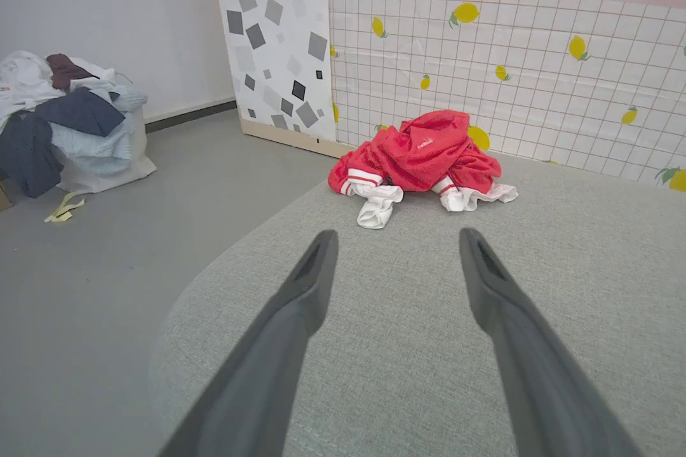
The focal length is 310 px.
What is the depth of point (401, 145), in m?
0.37
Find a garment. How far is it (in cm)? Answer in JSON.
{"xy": [425, 157], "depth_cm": 33.6}
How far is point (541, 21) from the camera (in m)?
0.80
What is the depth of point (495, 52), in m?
0.88
